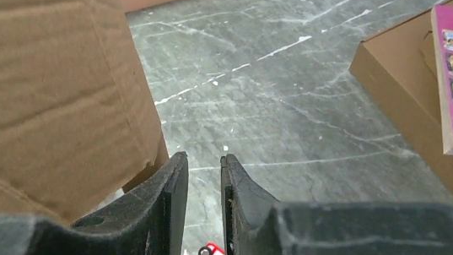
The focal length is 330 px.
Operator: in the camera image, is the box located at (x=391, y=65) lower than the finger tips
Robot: No.
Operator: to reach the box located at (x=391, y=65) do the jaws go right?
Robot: Yes.
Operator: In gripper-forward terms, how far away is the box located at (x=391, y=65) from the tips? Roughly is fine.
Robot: Measured along the approach axis, the fingertips are short of the box located at (x=391, y=65) by 25 cm.
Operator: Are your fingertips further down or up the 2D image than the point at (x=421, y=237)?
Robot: In the 2D image, the fingertips appear further up.
